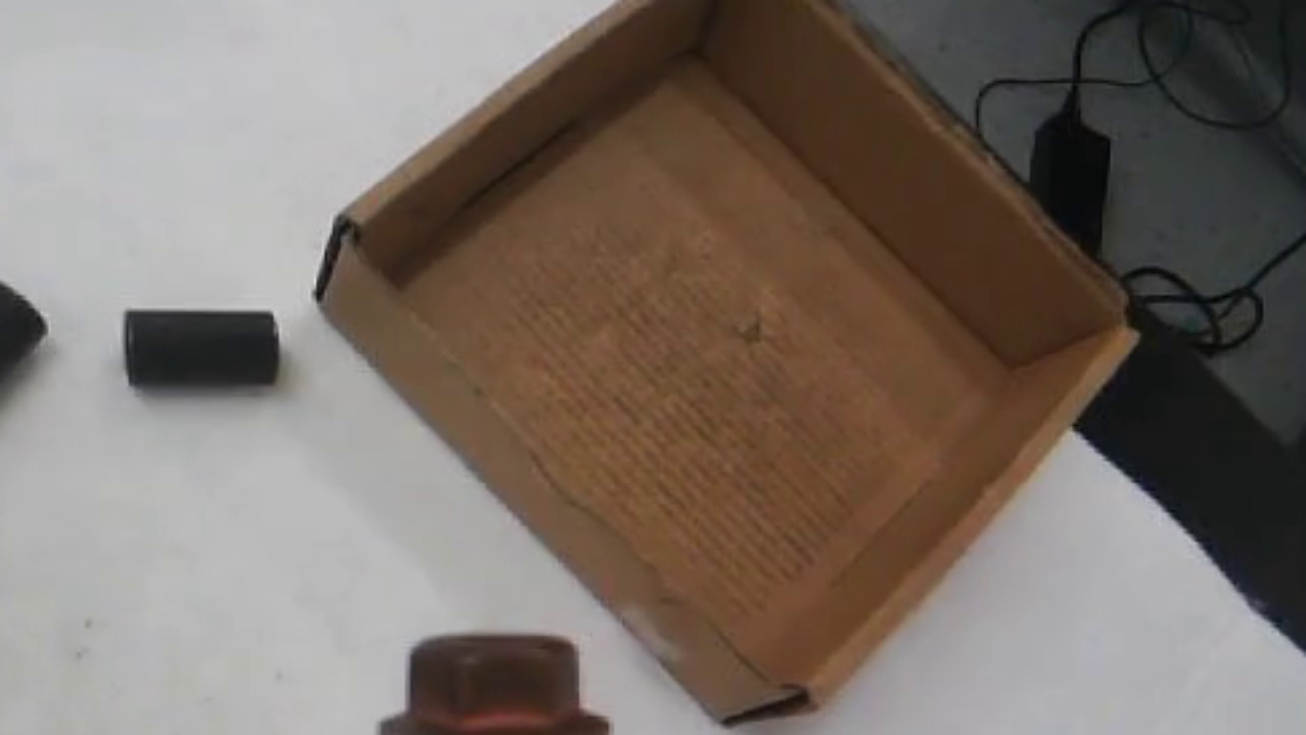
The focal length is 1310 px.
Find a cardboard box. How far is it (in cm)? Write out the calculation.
Position in the image: (513, 481)
Opposite edges: (502, 86), (965, 549)
Span in pixels = sqrt((965 - 502)^2 + (549 - 86)^2) = 655 px
Actual span: about 15.5 cm
Distance from the camera = focal length * actual span / span in pixels = 1310 * 15.5 / 655 = 31.0 cm
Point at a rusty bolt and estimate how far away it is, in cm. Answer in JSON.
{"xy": [492, 728], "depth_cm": 10.7}
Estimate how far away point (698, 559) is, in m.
0.334
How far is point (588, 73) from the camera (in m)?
0.341
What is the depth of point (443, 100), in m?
0.358
